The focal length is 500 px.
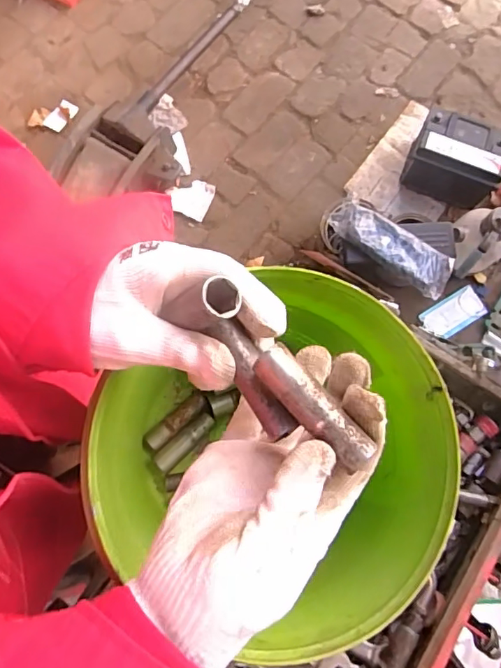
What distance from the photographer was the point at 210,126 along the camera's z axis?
140.0cm

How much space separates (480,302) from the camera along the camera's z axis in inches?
50.80

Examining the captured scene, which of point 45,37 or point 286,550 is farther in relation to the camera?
point 45,37

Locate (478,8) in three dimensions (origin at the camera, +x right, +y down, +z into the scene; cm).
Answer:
(70.5, -100.4, 143.4)

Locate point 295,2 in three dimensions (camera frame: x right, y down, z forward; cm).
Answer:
(14.1, -103.0, 147.4)

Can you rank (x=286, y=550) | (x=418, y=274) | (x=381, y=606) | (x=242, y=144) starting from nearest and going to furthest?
1. (x=286, y=550)
2. (x=381, y=606)
3. (x=418, y=274)
4. (x=242, y=144)

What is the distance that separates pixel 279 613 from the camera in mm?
253

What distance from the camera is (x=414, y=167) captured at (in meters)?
1.27

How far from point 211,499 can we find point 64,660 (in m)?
0.10

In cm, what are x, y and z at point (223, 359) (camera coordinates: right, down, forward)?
(-1.4, 1.4, 28.5)

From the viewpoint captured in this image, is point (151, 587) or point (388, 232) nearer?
point (151, 587)

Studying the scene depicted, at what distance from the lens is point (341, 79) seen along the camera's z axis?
143.2cm

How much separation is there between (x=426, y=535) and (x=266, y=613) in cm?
16.7

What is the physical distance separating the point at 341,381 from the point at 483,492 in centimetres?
43.0

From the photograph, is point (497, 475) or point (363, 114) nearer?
point (497, 475)

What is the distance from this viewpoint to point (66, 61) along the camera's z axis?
1.46 meters

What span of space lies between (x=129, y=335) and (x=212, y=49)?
144.6cm

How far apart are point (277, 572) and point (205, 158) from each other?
1.30m

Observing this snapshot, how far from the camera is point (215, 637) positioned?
24.5 cm

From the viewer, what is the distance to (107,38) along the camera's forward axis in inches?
56.77

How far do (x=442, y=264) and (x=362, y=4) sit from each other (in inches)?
36.39

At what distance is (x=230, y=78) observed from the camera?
1446 millimetres

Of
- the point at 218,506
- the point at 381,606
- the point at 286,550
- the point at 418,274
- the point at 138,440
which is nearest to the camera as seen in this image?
the point at 286,550
